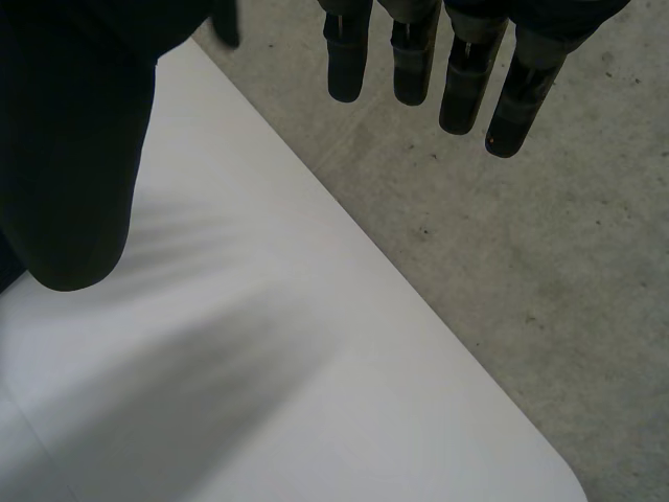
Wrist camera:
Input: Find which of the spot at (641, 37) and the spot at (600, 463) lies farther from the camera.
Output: spot at (600, 463)
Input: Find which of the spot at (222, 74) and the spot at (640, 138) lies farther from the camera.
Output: spot at (222, 74)
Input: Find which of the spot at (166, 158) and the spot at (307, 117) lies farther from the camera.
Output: spot at (307, 117)
